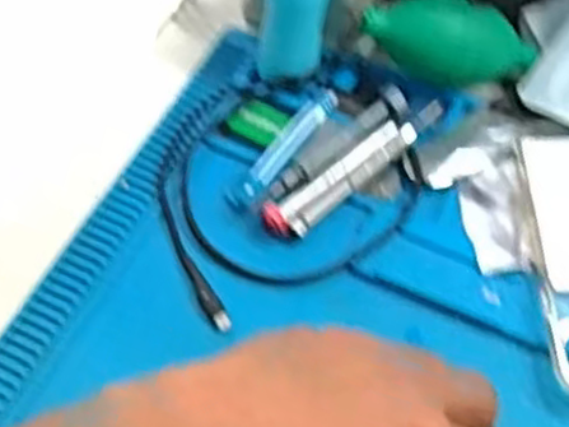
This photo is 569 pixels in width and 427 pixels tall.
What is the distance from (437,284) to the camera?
1.566 ft

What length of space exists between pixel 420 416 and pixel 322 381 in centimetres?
3.6

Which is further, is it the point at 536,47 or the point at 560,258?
the point at 536,47

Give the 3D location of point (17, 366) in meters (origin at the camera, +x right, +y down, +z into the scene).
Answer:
(-0.129, 0.074, 0.446)

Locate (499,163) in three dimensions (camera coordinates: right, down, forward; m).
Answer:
(0.114, -0.026, 0.511)

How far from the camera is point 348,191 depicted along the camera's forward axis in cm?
50.4

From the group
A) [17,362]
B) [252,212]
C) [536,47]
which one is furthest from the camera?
[536,47]

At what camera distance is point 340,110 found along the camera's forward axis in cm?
53.9

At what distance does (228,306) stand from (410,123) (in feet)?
0.478

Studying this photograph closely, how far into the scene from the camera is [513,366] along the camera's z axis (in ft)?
1.503

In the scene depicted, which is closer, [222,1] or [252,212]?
[252,212]

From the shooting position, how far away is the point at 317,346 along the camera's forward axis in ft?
1.170

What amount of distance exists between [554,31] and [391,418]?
31.0 cm

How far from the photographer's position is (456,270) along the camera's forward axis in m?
0.481

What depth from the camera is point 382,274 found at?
0.481m

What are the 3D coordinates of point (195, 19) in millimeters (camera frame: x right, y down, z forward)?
(-57, -123, 597)

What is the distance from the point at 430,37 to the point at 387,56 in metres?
0.038

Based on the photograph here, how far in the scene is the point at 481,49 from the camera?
53.3 cm

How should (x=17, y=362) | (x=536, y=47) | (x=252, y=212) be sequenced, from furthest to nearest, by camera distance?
1. (x=536, y=47)
2. (x=252, y=212)
3. (x=17, y=362)

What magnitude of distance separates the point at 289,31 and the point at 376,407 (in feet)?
0.854

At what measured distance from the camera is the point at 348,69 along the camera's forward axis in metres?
0.549

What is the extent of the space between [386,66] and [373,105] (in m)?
0.034

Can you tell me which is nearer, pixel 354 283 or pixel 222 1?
pixel 354 283
